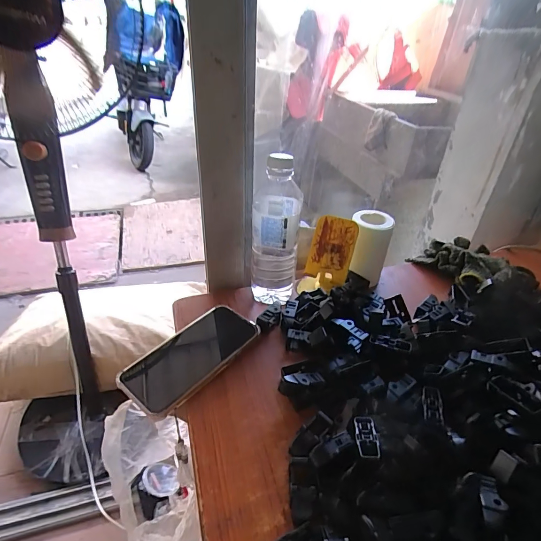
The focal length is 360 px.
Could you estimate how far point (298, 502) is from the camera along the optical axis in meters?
0.311

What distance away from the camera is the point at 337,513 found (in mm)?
289

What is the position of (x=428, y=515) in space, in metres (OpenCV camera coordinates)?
(0.124, 0.193, 0.279)

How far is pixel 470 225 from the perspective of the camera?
3.281 ft

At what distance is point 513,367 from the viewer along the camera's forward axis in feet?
1.319

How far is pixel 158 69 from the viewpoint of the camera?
7.482 ft

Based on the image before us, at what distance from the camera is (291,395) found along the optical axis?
0.381 m

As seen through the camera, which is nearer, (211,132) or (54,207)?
(211,132)

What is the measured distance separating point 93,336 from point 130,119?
201.8cm

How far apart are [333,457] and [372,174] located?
1.265 metres

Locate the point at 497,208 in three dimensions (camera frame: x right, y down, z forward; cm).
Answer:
(60.8, -16.6, 95.5)

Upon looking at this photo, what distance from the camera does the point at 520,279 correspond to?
0.576 meters

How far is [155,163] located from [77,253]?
118.9 centimetres

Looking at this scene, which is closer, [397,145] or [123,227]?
[397,145]

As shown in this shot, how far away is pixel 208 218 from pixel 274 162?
0.138 meters

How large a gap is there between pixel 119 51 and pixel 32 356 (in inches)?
88.67

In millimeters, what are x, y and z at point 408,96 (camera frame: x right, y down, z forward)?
(720, -906, 1852)

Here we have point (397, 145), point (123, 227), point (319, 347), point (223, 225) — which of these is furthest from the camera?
point (123, 227)

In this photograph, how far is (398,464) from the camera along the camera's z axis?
31.1cm

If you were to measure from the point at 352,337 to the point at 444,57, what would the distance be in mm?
1881

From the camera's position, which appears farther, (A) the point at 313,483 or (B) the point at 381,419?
(B) the point at 381,419

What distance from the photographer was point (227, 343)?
1.588ft

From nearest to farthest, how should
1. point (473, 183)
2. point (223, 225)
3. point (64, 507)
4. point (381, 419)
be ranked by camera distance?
point (381, 419)
point (223, 225)
point (64, 507)
point (473, 183)
